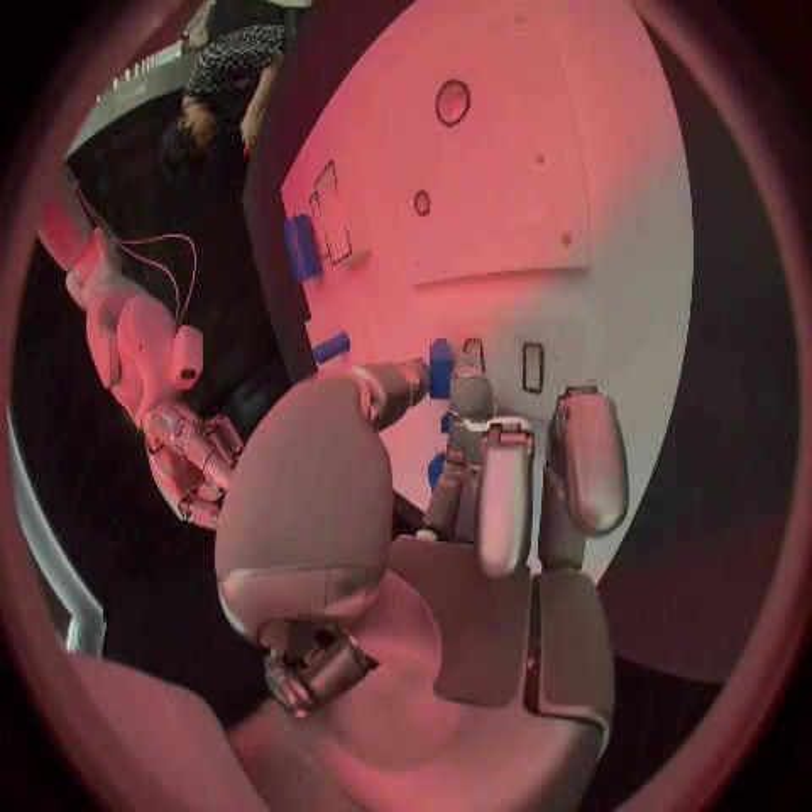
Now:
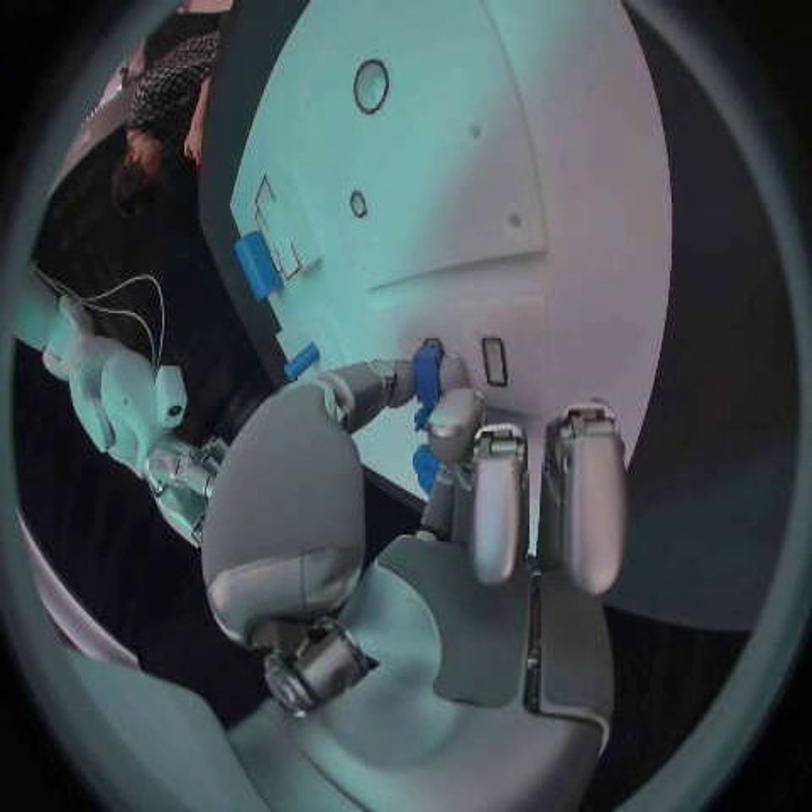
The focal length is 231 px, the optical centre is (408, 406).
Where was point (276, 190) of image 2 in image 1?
[339, 176]
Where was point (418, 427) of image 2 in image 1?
[443, 429]
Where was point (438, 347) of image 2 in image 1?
[479, 349]
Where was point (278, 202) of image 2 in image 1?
[338, 188]
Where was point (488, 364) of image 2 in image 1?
[526, 370]
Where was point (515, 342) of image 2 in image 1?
[554, 351]
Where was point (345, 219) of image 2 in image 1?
[406, 215]
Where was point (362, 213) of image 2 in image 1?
[425, 212]
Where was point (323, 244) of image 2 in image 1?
[376, 237]
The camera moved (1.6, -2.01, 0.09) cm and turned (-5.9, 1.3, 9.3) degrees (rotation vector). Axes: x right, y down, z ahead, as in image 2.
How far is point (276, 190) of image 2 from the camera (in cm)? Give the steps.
Same point in image 1: (339, 176)
Lens distortion: too large to triangulate
Estimated depth ≈ 12.0 cm
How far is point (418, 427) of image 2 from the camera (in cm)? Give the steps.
Same point in image 1: (443, 429)
Lens distortion: small
Corrected for the turn = (443, 429) rotated by (5.9, -1.3, -9.3) degrees = (439, 400)
Shift in y = 400 - 427 = -27 px
Pixels from centre = 400 - 406 = -6 px
Depth = (focal length * move down - pixels from centre * move ahead) / shift = (231 * (-2.01) - (-6) * 0.09) / (-27) = (-464.31 - (-0.54)) / (-27) = -463.77 / (-27) = 17.2 cm
